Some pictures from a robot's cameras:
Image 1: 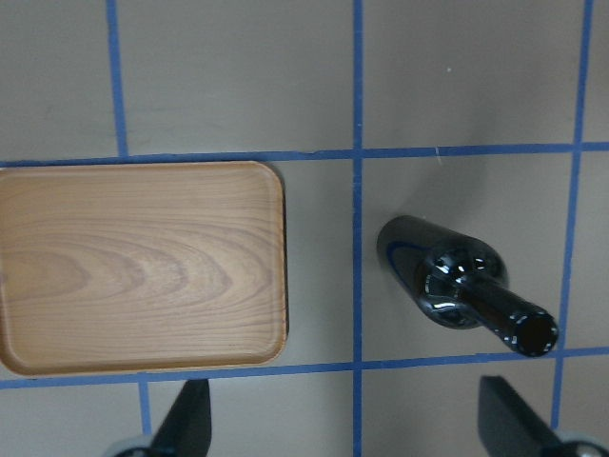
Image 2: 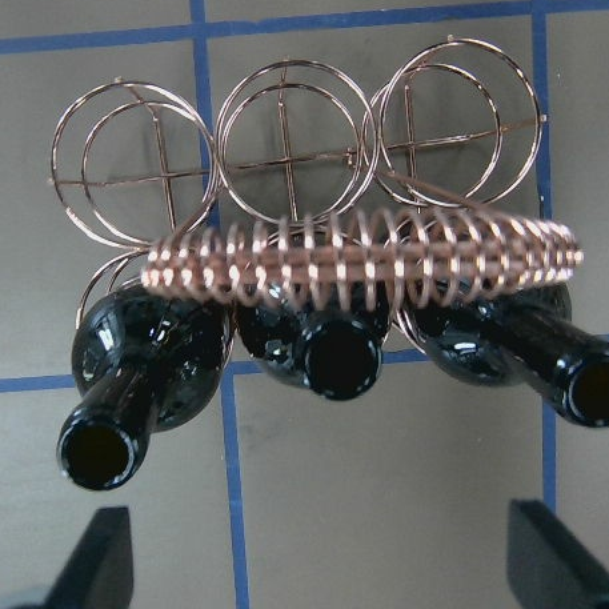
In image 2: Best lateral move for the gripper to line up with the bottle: left.
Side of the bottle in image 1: right.
